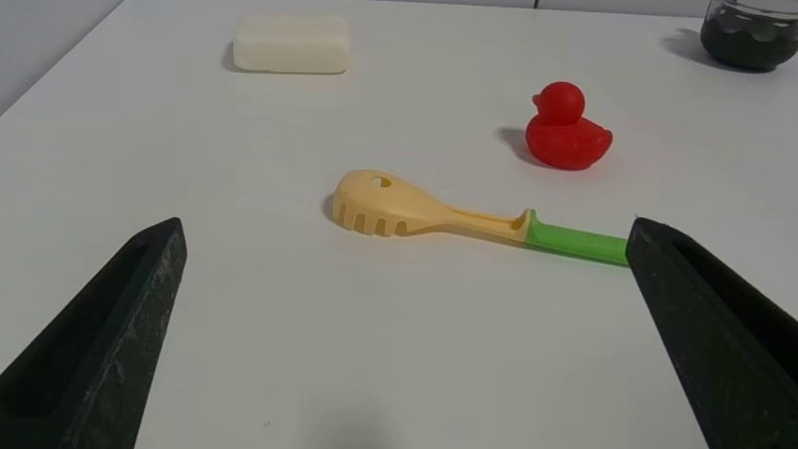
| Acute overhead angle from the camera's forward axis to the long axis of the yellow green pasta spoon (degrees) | 87° |
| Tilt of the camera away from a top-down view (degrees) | 53° |
